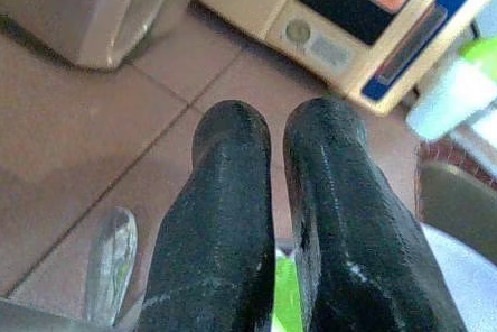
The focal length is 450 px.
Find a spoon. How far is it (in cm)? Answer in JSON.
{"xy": [109, 254], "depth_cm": 19.6}
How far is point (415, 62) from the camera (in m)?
0.34
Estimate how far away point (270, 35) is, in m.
0.36
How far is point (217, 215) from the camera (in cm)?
6.4
